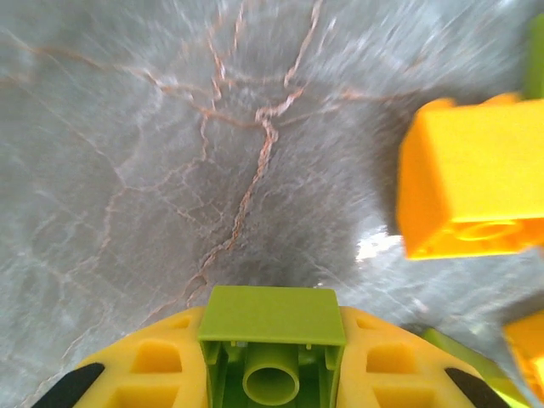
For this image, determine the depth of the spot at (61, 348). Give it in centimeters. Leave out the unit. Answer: 12
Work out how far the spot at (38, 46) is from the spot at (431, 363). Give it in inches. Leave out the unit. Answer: 5
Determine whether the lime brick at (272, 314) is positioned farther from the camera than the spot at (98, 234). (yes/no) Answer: No
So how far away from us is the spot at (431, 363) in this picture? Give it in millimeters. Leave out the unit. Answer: 63
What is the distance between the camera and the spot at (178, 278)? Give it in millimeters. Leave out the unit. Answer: 110
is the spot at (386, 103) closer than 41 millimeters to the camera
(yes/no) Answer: No
